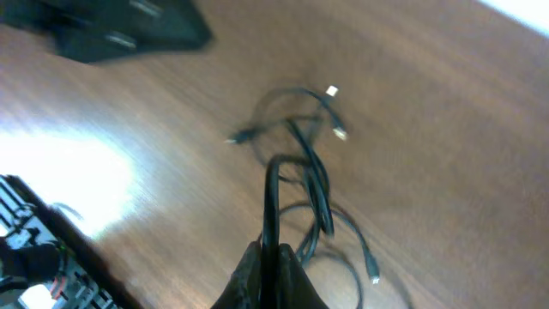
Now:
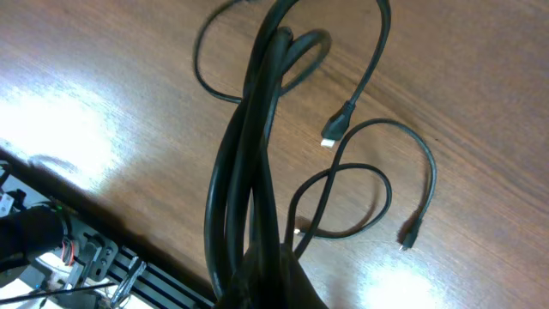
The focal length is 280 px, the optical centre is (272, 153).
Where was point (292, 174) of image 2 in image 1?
hidden
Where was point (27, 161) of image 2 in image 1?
[48, 206]
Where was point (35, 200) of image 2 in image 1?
[46, 238]
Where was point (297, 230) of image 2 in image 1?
hidden
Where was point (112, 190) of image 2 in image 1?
[107, 240]
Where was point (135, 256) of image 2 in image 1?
[110, 299]
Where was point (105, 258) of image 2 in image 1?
[85, 297]
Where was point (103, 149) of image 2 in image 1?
[109, 205]
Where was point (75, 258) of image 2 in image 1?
[61, 293]
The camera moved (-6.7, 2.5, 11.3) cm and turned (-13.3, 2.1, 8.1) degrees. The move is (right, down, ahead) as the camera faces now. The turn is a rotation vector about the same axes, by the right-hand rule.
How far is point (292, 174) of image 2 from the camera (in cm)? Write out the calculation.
In image 1: hidden, so can't triangulate
Estimated depth ≈ 35.8 cm
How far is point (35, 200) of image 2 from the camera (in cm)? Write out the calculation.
In image 1: (46, 238)
Lens distortion: small
Without the rotation = (46, 238) rotated by (13.3, -2.1, -8.1) degrees = (51, 203)
Disparity in x = 51 − 35 = 16 px
Pixels from centre = 51 − 272 = -221 px
Depth = (focal length × move right − pixels from centre × move ahead) / disparity = (280 × (-6.7) − (-221) × 11.3) / 16 = (-1876 − (-2497.3)) / 16 = 621.3 / 16 = 38.8 cm
